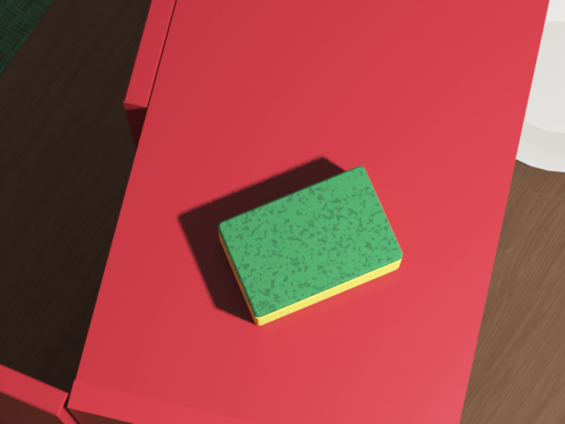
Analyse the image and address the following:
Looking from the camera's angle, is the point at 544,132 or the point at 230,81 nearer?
the point at 230,81

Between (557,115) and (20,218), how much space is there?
1.683 feet

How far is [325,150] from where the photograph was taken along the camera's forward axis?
1018 millimetres

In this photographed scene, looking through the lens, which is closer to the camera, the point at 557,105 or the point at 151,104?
the point at 151,104

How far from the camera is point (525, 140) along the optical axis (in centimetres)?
167.4

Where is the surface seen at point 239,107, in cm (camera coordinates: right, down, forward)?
(-2.4, -6.0, 102.4)

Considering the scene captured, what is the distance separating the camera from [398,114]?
1024 millimetres

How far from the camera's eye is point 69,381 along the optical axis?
5.343 feet

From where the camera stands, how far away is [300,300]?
97.0 centimetres

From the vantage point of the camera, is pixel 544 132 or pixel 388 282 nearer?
pixel 388 282

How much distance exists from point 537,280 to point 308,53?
26.68 inches

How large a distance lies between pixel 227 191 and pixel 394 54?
0.126 metres

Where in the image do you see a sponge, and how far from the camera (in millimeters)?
(309, 245), 974 millimeters

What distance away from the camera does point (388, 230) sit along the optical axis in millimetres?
976

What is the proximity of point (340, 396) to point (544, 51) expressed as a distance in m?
0.793

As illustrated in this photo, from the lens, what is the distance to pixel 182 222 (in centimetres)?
100.8

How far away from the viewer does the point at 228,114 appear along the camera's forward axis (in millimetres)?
1023

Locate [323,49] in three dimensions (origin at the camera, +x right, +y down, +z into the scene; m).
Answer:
(0.024, -0.094, 1.033)
